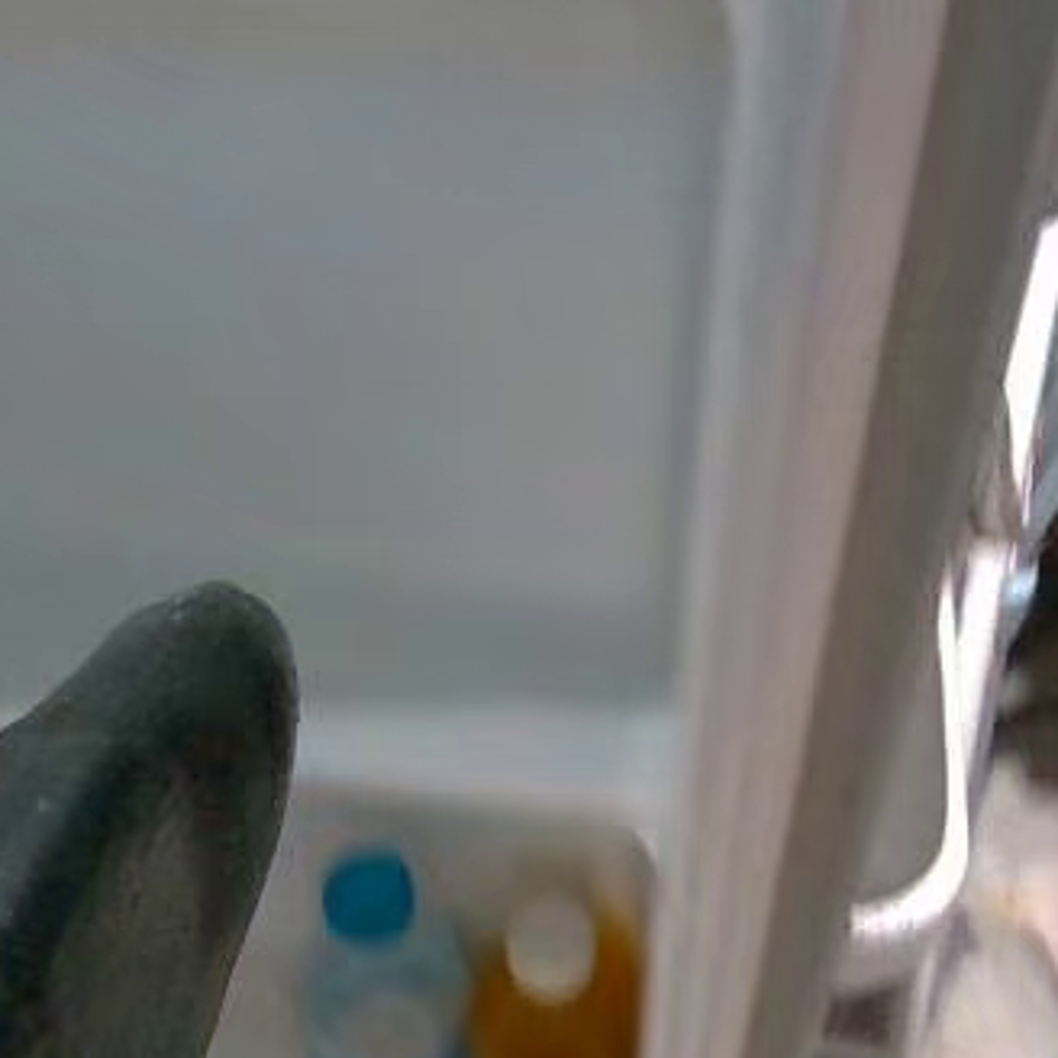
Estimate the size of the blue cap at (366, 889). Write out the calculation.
True size ≈ 3.1 cm
Endpoints: (360, 849), (375, 941)
Size in pixels = √((375 - 360)² + (941 - 849)²) = 93 px
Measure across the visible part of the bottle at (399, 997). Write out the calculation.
True size ≈ 5.8 cm
Endpoints: (306, 988), (466, 1004)
Size in pixels = √((466 - 306)² + (1004 - 988)²) = 161 px
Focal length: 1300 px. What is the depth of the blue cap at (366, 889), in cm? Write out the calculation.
Distance from the camera = focal length · true size / size in pixels = 1300 · 3.1 / 93 = 43.3 cm
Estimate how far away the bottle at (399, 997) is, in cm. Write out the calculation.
Distance from the camera = focal length · true size / size in pixels = 1300 · 5.8 / 161 = 46.8 cm
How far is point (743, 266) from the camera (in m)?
0.198
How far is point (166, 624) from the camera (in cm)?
9.0
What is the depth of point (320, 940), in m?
0.466
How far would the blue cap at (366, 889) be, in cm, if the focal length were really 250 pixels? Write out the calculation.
Distance from the camera = focal length · true size / size in pixels = 250 · 3.1 / 93 = 8.3 cm
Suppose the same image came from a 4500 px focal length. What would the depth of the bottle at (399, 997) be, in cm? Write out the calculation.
Distance from the camera = focal length · true size / size in pixels = 4500 · 5.8 / 161 = 162.1 cm
